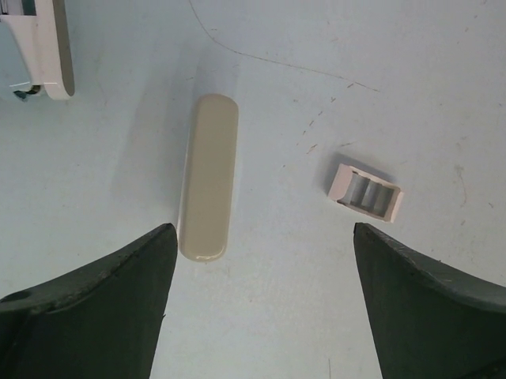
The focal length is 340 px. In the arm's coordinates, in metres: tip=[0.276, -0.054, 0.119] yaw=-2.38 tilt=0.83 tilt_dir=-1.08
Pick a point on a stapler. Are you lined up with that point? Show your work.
Stapler: pixel (16, 28)
Where the gripper would land if lowered straight down: (236, 210)
Error right in the picture ≈ -0.118 m
Error up in the picture ≈ 0.104 m
Picture right, in the arm's axes = (cos(yaw), sin(yaw)) = (cos(-2.38), sin(-2.38)) = (-0.724, -0.690)
Picture up, in the arm's axes = (-sin(yaw), cos(yaw)) = (0.690, -0.724)
Move = error right · picture right + error up · picture up = -0.118 · (-0.724, -0.690) + 0.104 · (0.690, -0.724) = (0.157, 0.006) m
Goal = tip + move = (0.276, -0.054) + (0.157, 0.006) = (0.433, -0.048) m
Distance to move = √(0.157² + 0.006²) = 0.157 m
Lined up (within 0.02 m)? 0.157 ≥ 0.02, so no
